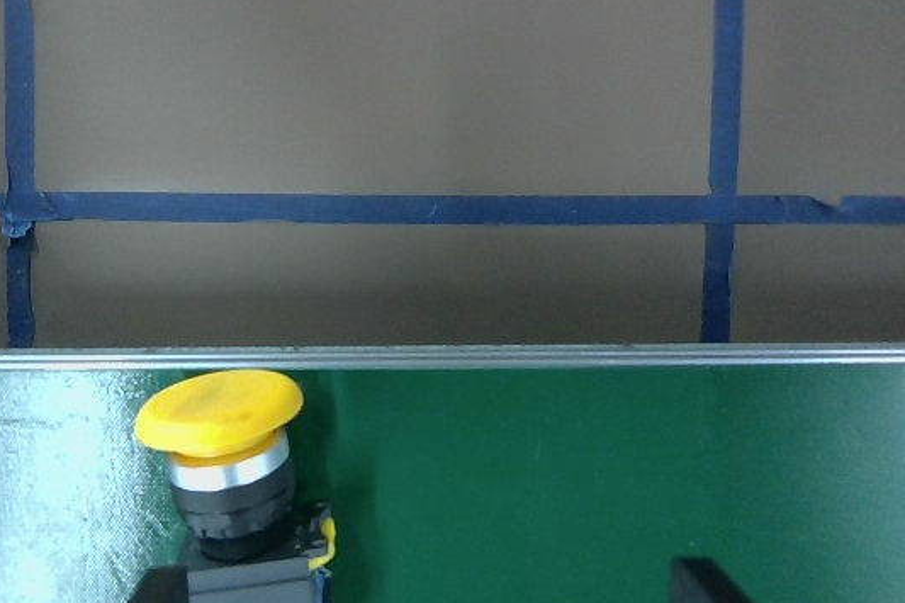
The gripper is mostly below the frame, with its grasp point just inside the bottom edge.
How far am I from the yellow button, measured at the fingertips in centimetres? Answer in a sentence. From the end effector fingertips to the yellow button it is 6.7 cm.
